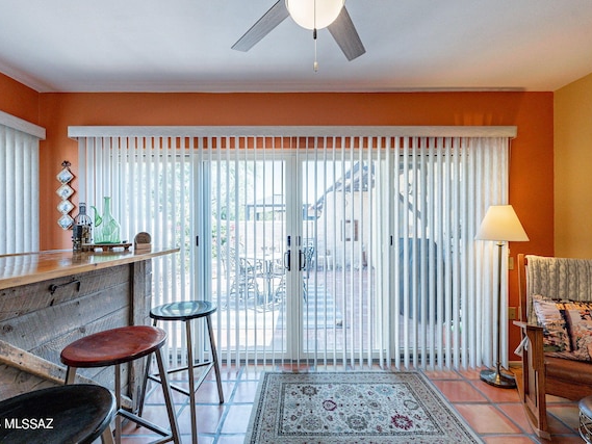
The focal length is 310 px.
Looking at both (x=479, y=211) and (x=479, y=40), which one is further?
(x=479, y=211)

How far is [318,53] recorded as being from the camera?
7.55 ft

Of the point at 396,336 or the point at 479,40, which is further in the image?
the point at 396,336

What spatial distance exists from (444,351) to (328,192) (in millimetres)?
1860

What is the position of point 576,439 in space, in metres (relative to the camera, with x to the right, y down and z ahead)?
(1.79, 1.38, 1.95)

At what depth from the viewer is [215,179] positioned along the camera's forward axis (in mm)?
2827

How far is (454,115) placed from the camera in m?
2.91

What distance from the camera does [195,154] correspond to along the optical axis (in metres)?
2.84

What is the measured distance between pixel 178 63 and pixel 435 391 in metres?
3.35

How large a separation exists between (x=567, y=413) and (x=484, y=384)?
0.52 m

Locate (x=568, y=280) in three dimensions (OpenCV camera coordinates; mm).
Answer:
(2147, 458, 2411)

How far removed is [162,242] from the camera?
9.16ft

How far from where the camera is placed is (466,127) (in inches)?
109

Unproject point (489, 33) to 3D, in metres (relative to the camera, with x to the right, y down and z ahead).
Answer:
(1.31, -1.28, 2.07)

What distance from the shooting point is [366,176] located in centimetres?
282

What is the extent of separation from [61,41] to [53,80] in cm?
76

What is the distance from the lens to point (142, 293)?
7.27ft

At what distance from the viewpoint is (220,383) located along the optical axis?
2.28 metres

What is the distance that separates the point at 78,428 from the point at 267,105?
2684 mm

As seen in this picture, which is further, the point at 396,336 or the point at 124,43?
the point at 396,336

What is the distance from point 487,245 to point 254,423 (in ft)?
8.14
